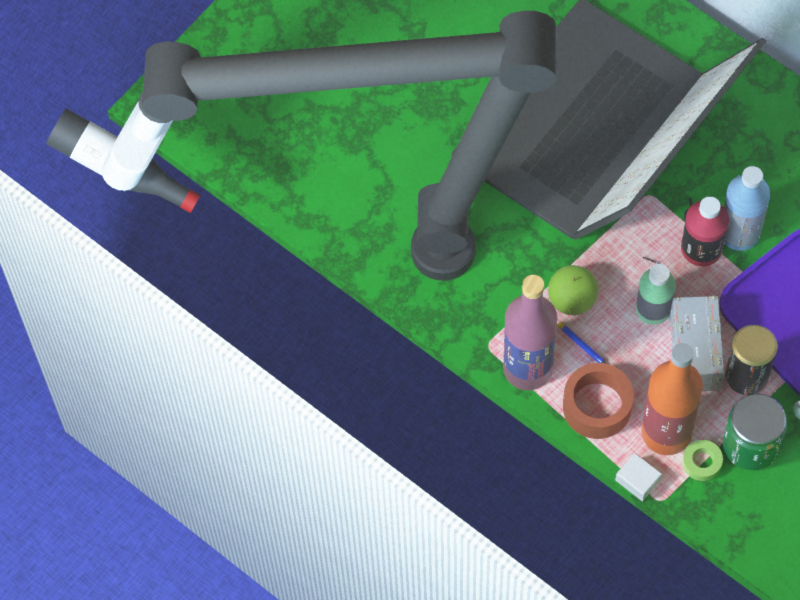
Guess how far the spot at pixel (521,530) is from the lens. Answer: The spot at pixel (521,530) has a depth from the camera of 4.69 metres.
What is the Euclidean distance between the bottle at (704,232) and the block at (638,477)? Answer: The distance of the bottle at (704,232) from the block at (638,477) is about 0.39 metres.
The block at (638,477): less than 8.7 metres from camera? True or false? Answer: True
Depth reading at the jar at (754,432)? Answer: The camera sees the jar at (754,432) at a depth of 3.71 metres.
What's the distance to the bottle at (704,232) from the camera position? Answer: The estimated depth of the bottle at (704,232) from the camera is 3.84 metres.
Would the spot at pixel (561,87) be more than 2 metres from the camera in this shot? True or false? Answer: True
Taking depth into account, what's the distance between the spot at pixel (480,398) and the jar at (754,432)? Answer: The 3D distance between the spot at pixel (480,398) and the jar at (754,432) comes to 1.15 metres.
